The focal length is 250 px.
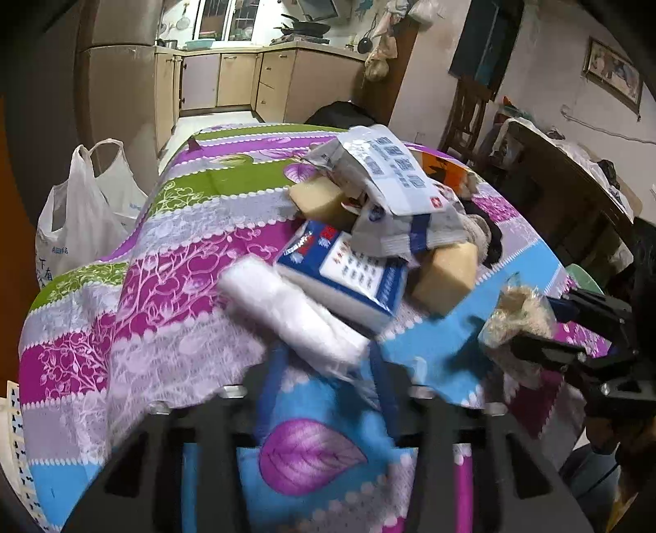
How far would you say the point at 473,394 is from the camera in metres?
0.128

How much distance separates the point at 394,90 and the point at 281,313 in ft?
5.226

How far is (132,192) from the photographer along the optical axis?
1.521 ft

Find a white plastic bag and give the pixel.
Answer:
(82, 213)

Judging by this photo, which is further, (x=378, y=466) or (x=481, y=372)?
(x=481, y=372)

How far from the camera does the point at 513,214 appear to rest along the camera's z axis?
1.199 feet

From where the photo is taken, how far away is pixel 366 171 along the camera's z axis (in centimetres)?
14.0

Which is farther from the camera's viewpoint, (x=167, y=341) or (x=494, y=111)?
(x=494, y=111)

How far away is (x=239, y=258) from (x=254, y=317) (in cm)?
5.5

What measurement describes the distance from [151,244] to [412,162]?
0.197 m

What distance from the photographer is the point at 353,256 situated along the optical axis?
0.148 meters

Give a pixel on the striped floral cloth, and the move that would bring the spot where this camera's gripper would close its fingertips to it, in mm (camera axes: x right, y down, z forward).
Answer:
(172, 287), offset (-97, -30, 7)

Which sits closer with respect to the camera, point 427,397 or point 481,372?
point 427,397

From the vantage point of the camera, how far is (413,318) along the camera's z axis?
0.159 meters

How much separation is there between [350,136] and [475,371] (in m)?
0.187

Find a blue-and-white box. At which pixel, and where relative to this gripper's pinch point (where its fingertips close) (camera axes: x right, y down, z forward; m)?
[349, 271], offset (0.012, -0.040, 0.010)

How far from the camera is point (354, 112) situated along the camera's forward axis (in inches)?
48.81

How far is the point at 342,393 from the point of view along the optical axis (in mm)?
119

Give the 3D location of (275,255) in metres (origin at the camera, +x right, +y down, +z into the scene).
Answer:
(-0.036, -0.017, 0.172)

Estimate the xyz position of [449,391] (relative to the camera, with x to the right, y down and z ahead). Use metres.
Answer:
(0.073, 0.067, 0.128)
